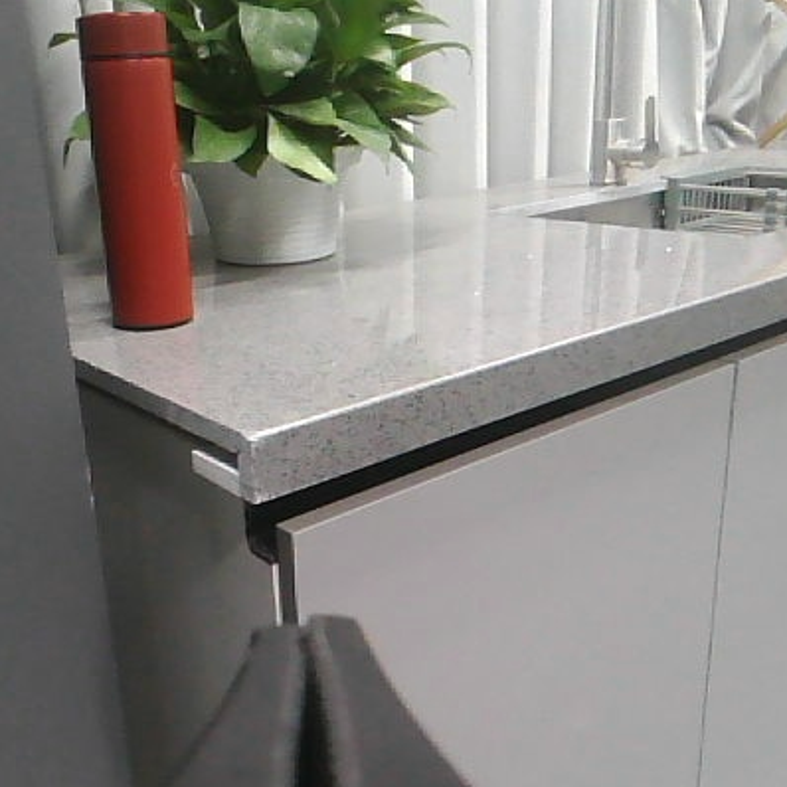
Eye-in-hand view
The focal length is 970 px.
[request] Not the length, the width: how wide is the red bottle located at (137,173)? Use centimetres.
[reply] It measures about 6.8 centimetres.
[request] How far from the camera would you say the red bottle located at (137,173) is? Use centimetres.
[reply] It's roughly 77.4 centimetres from the lens.
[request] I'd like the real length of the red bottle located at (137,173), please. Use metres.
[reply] I'd put the red bottle located at (137,173) at 0.246 metres.
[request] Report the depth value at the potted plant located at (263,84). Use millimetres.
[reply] About 921 millimetres from the camera.
